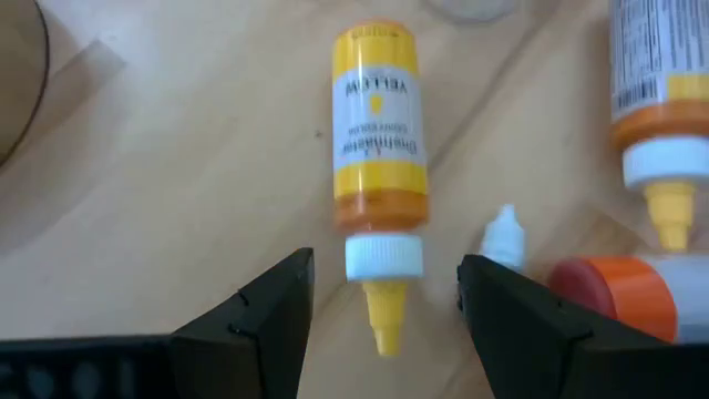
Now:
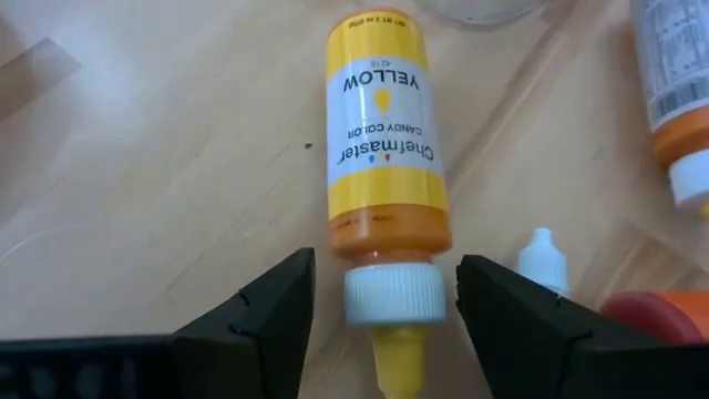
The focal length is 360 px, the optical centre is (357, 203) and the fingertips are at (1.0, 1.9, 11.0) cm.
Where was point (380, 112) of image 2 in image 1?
[374, 114]
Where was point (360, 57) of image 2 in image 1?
[360, 66]
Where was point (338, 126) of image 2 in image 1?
[341, 123]
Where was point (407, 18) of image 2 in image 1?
[401, 28]
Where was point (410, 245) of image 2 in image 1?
[395, 220]
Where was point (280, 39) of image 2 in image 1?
[294, 37]
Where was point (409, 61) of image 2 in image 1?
[400, 68]
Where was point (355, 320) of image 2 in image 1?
[353, 276]
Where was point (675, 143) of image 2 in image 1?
[626, 135]
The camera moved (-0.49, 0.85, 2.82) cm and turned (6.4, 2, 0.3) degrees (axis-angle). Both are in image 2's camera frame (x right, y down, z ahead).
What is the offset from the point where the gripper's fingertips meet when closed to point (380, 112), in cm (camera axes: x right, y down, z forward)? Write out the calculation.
Same point in image 1: (374, 114)
Lens distortion: small
With the camera's turn undone = (374, 114) rotated by (-6.4, -2, -0.3) degrees = (361, 156)
Parallax in y = 156 - 112 = 44 px
Pixels from centre = 156 - 203 = -47 px
Depth = (focal length * move down - pixels from centre * move ahead) / parallax = (360 * 0.85 - (-47) * 2.82) / 44 = (306 - (-132.54)) / 44 = 438.54 / 44 = 10.0 cm
Right of the camera = (x - centre x) * depth / focal length = (380 - 357) * 10.0 / 360 = 0.6 cm
Down from the camera = (y - centre y) * depth / focal length = (112 - 203) * 10.0 / 360 = -2.5 cm
From the fingertips = (right, down, depth) - fingertips = (0.6, -2.5, 10.0) - (1.0, 1.9, 11.0) = (-0.4, -4.4, -1.0) cm
Is that point where the fingertips would close? no
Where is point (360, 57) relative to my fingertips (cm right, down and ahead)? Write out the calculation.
Same point in image 1: (360, 66)
Lens distortion: small
With the camera's turn undone = (360, 66) rotated by (-6.4, -2, -0.3) degrees = (347, 110)
Parallax in y = 110 - 57 = 53 px
Pixels from centre = 110 - 203 = -93 px
Depth = (focal length * move down - pixels from centre * move ahead) / parallax = (360 * 0.85 - (-93) * 2.82) / 53 = (306 - (-262.26)) / 53 = 568.26 / 53 = 10.7 cm
Right of the camera = (x - centre x) * depth / focal length = (360 - 357) * 10.7 / 360 = 0.1 cm
Down from the camera = (y - centre y) * depth / focal length = (57 - 203) * 10.7 / 360 = -4.3 cm
From the fingertips = (right, down, depth) - fingertips = (0.1, -4.3, 10.7) - (1.0, 1.9, 11.0) = (-0.9, -6.2, -0.3) cm
Is that point where the fingertips would close? no
